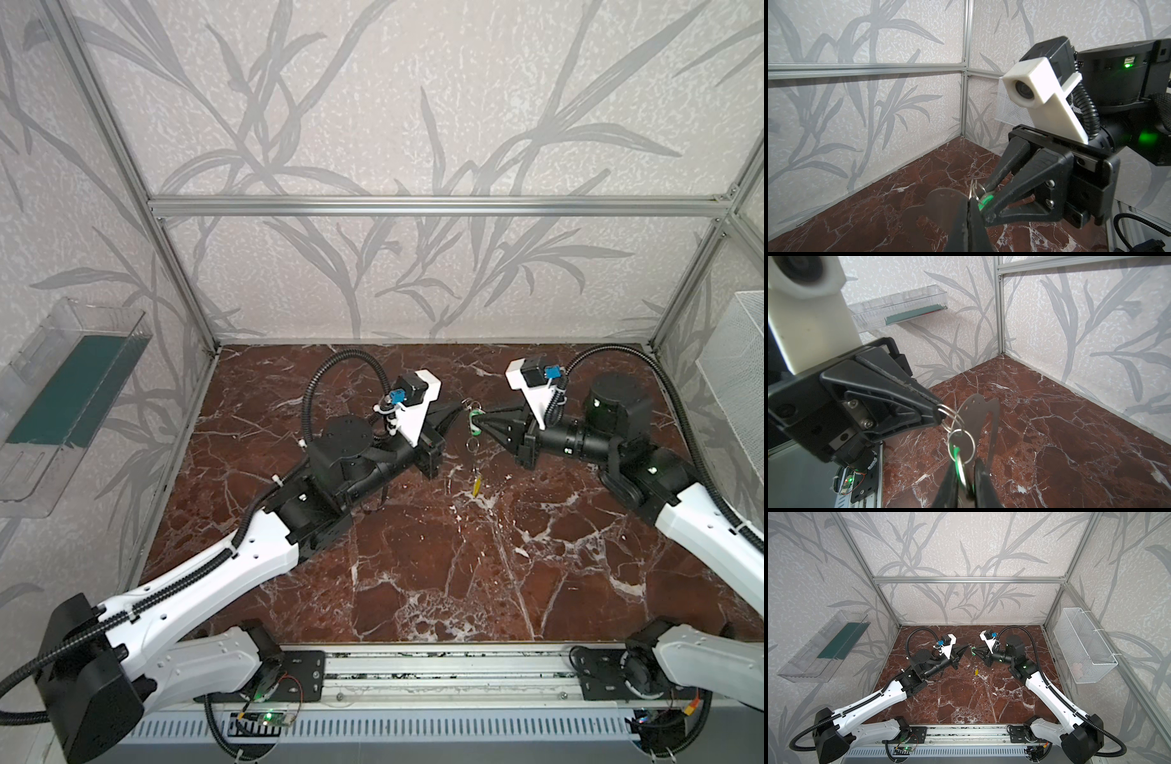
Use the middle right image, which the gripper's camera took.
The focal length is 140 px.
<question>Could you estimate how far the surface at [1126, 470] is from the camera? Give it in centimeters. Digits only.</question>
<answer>33.1</answer>
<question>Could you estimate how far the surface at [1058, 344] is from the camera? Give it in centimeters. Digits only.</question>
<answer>56.0</answer>
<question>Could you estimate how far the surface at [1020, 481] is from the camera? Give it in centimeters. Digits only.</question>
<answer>35.7</answer>
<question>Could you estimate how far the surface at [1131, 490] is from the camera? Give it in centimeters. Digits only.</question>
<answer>30.4</answer>
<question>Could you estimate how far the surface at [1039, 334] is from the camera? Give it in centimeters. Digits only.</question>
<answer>62.2</answer>
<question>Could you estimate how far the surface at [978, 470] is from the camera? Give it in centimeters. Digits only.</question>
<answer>7.9</answer>
